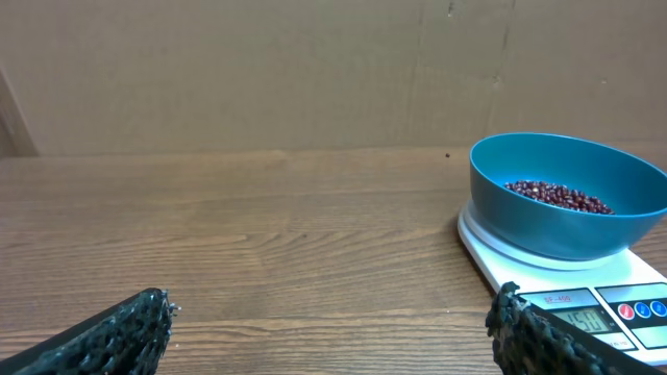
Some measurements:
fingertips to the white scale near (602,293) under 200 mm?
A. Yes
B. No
B.
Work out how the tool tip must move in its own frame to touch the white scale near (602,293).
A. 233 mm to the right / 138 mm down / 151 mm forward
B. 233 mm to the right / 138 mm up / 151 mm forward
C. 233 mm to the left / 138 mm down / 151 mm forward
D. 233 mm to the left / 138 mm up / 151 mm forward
A.
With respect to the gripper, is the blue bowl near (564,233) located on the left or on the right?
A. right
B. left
A.
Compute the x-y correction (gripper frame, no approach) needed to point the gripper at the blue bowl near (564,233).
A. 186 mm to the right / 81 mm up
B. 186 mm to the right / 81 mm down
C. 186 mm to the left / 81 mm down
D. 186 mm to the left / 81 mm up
B.
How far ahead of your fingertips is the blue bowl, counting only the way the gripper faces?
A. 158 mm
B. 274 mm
A.
